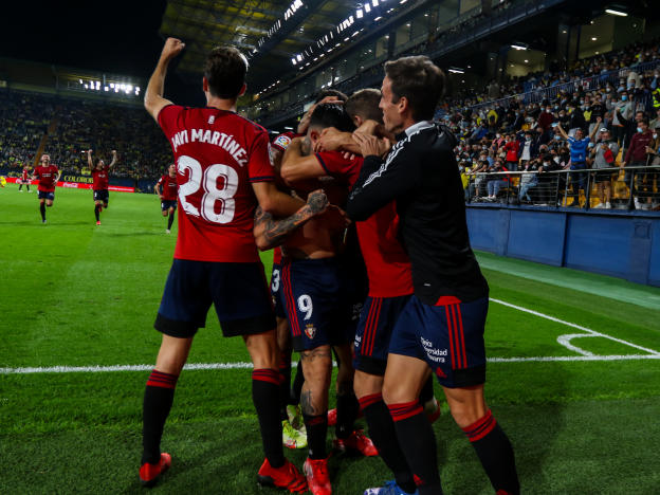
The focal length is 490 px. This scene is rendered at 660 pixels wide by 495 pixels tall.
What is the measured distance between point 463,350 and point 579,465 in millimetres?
1722

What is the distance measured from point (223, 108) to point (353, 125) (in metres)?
0.70

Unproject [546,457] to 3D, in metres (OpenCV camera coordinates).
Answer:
(1.40, 1.36, 3.23)

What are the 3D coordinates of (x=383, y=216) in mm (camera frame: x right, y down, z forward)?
(266, -156, 2471)

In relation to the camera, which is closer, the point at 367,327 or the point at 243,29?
the point at 367,327

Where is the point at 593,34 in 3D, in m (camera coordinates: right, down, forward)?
(15.55, -12.56, 29.39)

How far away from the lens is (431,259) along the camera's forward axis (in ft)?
7.07

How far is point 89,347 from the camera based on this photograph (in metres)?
4.83

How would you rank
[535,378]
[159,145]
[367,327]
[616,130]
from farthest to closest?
1. [159,145]
2. [616,130]
3. [535,378]
4. [367,327]

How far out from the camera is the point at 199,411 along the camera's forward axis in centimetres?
360

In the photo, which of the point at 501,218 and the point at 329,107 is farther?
the point at 501,218

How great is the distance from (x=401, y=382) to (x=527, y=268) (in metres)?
11.5

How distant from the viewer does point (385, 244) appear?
250 centimetres

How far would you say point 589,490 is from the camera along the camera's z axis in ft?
9.34

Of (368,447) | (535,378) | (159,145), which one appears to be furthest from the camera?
(159,145)

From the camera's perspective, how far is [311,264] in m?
2.73

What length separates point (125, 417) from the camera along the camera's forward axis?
341 centimetres

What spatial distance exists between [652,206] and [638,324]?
443cm

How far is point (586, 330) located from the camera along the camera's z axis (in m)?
6.77

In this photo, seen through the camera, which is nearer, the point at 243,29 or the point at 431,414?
the point at 431,414

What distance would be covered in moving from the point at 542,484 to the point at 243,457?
5.79ft

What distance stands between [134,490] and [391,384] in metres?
1.50

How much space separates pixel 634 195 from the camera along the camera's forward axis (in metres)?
11.0
